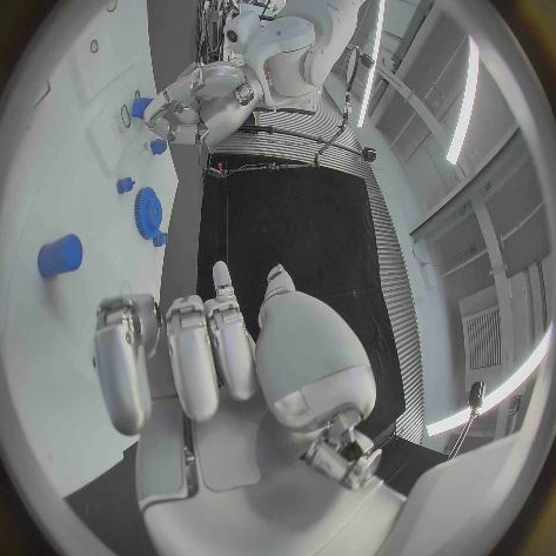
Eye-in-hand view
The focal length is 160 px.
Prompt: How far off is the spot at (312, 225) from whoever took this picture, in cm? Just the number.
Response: 89.2

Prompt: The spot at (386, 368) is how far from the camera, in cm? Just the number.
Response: 85.8

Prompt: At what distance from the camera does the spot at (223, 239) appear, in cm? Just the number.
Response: 74.2

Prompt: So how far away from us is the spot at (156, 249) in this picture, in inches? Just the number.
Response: 8.0

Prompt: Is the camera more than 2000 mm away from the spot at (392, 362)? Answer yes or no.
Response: No.

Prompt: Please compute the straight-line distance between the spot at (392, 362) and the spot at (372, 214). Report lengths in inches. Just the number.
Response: 35.3

